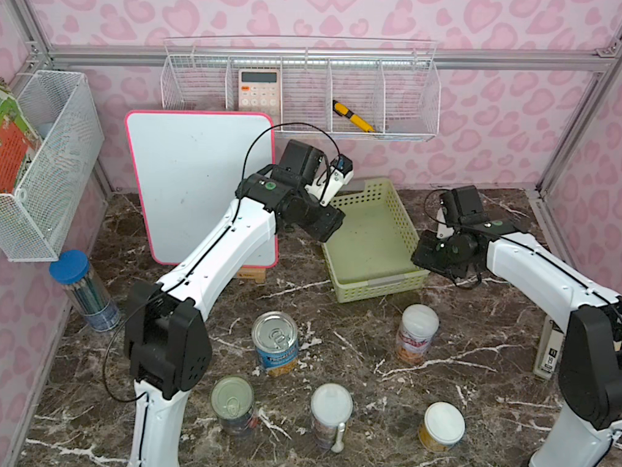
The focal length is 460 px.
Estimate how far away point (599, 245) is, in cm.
107.3
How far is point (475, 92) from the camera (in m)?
1.055
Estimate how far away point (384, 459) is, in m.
0.810
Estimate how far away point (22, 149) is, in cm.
81.2
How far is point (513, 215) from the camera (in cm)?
117.5
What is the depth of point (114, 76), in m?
1.030
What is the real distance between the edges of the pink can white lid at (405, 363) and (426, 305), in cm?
13.5
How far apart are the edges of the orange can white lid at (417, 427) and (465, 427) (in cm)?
8.0
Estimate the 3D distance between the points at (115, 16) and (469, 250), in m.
0.810
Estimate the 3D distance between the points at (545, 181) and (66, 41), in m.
1.215
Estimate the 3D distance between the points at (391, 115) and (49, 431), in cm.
93.7
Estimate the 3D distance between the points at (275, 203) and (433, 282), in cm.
55.6
